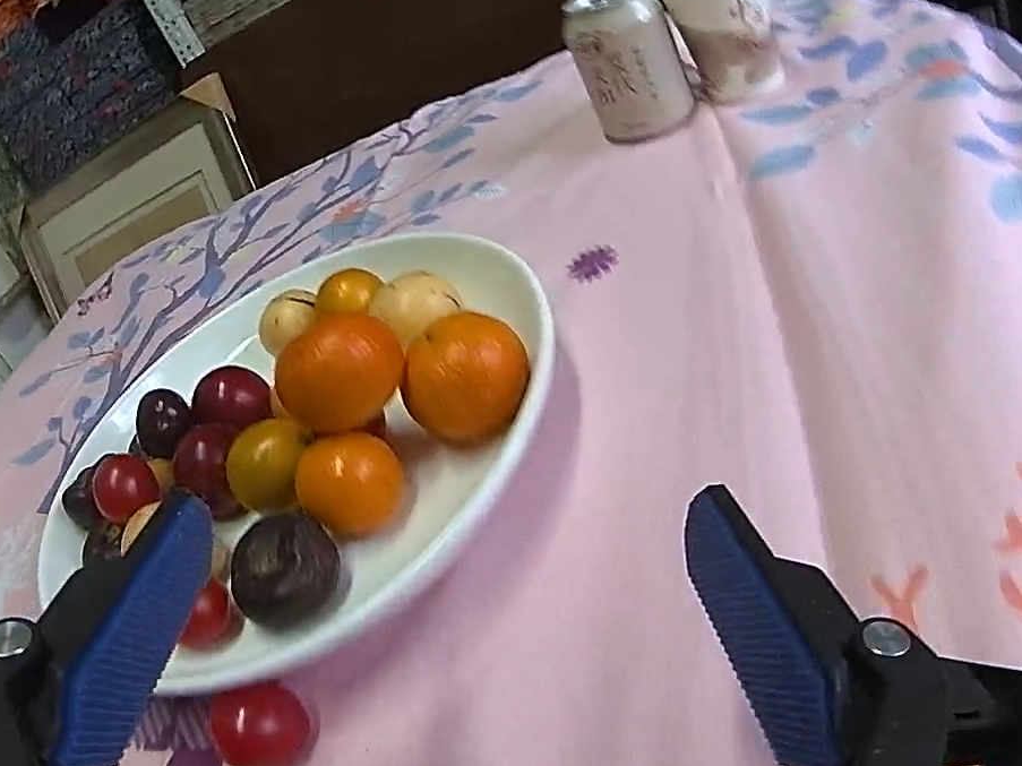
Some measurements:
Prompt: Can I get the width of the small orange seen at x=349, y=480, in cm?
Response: 3.9 centimeters

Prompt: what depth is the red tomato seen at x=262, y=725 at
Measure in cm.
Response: 17.5 centimeters

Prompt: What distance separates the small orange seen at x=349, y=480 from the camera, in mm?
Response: 228 millimeters

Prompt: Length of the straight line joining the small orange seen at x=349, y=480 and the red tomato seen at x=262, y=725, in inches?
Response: 3.4 inches

